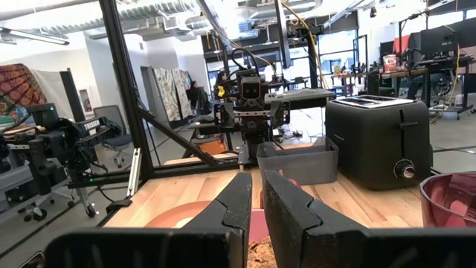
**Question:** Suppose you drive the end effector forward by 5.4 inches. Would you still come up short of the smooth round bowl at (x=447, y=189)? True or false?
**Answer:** true

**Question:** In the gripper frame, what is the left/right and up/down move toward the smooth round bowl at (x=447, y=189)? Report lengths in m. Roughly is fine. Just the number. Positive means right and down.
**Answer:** (0.28, 0.13)

